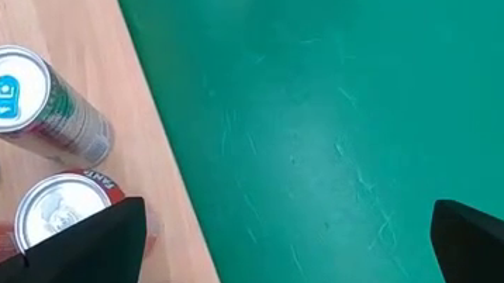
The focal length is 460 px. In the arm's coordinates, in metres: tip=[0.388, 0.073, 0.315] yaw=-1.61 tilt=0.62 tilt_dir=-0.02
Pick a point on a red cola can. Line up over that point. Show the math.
Red cola can: pixel (76, 193)
Spot straight below the gripper: (262, 252)
Gap right in the picture ≈ -0.107 m
Gap up in the picture ≈ 0.028 m
Picture right, in the arm's axes = (cos(yaw), sin(yaw)) = (cos(-1.61), sin(-1.61)) = (-0.039, -0.999)
Picture up, in the arm's axes = (-sin(yaw), cos(yaw)) = (0.999, -0.039)
Move = gap right * picture right + gap up * picture up = -0.107 * (-0.039, -0.999) + 0.028 * (0.999, -0.039) = (0.032, 0.106) m
Goal = tip + move = (0.388, 0.073) + (0.032, 0.106) = (0.420, 0.179) m
Distance to move = sqrt(0.032^2 + 0.106^2) = 0.111 m
Lined up already (within 0.02 m)? 0.111 >= 0.02, so no
